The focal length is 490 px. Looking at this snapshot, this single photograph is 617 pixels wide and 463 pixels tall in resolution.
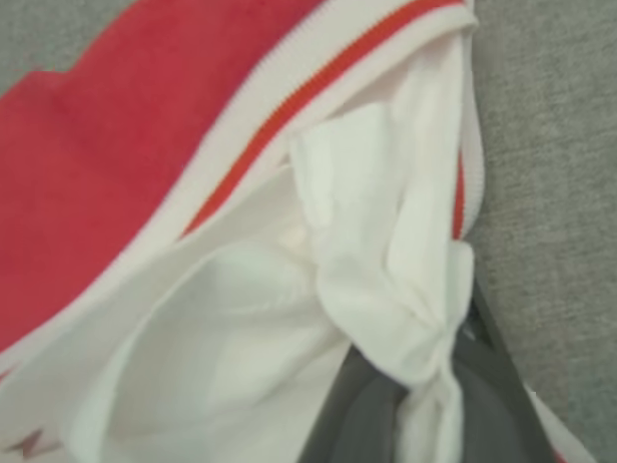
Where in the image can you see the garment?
(387, 270)

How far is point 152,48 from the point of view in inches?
5.34

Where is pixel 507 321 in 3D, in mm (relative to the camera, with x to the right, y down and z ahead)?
(38, 17, 90)

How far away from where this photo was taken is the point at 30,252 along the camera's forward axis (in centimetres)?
13.7

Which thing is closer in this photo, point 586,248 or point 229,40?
point 586,248

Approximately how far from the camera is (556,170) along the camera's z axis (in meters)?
0.093

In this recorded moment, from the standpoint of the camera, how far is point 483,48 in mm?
105

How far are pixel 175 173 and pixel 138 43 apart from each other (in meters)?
0.040

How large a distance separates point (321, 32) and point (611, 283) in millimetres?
79

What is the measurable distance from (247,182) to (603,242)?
0.244 feet

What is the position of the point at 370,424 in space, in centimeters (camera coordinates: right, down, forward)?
(0.9, 2.7, 6.9)

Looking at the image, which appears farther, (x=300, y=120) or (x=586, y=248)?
(x=300, y=120)

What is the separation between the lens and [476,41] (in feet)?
0.348

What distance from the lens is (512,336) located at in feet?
0.294

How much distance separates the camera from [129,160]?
131 mm

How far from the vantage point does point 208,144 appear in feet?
0.393

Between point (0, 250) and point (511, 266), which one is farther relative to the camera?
point (0, 250)
